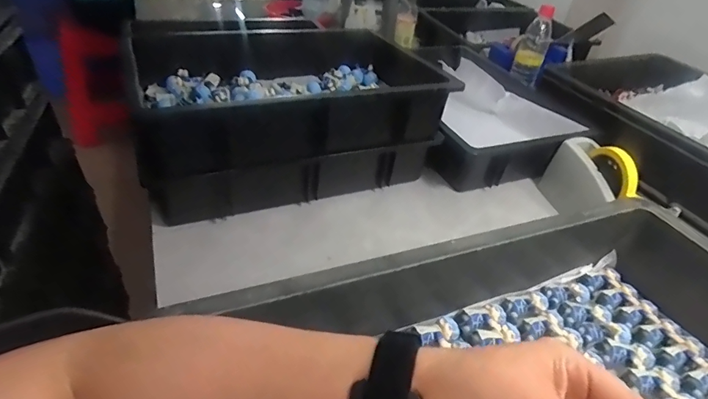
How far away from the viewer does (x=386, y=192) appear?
28.01 inches

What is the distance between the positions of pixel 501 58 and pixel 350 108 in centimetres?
63.4

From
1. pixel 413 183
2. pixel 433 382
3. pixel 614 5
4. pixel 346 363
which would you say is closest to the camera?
pixel 433 382

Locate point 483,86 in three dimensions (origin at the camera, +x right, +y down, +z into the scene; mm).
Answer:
(305, -266, 1009)

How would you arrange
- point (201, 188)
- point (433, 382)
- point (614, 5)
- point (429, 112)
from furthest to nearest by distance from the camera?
point (614, 5) > point (429, 112) > point (201, 188) > point (433, 382)

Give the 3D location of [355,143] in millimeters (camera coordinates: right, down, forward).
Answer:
(2, -81, 617)

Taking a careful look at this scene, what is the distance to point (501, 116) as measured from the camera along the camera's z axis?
3.095ft

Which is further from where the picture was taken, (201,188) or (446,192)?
(446,192)

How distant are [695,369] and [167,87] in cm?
81.9

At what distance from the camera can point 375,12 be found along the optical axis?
4.311 feet

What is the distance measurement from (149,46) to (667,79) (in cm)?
113.9

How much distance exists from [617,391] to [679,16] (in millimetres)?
2477

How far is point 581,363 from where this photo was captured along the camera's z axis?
0.21m

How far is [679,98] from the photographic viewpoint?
0.96 m

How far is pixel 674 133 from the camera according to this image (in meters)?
0.72

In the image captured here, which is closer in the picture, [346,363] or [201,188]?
[346,363]

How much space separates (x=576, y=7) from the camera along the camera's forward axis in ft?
7.62

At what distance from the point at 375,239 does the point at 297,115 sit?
20.1cm

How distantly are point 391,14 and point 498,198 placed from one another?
1.832ft

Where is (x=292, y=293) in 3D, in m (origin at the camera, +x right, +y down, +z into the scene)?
(-0.053, 0.081, 0.369)

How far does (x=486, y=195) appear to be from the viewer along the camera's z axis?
750 millimetres

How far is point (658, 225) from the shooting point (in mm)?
523

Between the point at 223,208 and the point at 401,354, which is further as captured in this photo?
the point at 223,208
